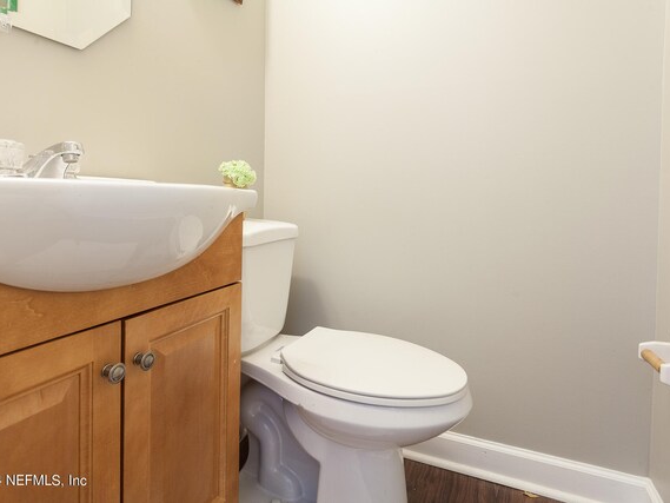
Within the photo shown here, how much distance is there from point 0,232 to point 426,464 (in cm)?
134

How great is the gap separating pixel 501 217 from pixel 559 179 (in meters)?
0.19

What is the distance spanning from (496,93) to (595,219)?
0.47m

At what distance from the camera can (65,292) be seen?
507 millimetres

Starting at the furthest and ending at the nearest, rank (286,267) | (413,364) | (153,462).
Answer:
(286,267), (413,364), (153,462)

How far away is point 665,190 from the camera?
3.31ft

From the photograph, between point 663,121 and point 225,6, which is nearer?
point 663,121

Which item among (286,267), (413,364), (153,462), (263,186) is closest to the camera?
(153,462)

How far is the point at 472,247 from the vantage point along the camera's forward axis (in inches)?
48.5

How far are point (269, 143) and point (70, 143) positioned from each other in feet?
3.22

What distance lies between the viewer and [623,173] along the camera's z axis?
42.2 inches

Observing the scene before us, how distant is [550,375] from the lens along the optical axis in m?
1.17

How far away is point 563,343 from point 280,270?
2.85ft

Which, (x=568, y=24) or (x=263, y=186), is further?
(x=263, y=186)

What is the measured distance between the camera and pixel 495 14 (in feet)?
3.87

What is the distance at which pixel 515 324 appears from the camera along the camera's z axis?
3.93ft

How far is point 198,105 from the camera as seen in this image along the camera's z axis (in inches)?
46.7

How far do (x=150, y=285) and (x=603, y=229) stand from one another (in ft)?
3.82

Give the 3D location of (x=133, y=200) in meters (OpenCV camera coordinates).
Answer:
(-0.23, -0.06, 0.45)

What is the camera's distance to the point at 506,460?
1212 mm

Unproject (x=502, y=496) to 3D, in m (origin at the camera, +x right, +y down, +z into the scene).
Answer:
(0.50, 0.73, 1.16)

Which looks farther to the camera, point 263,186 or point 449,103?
point 263,186

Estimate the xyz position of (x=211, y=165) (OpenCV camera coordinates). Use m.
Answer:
(-0.40, -0.28, 1.25)
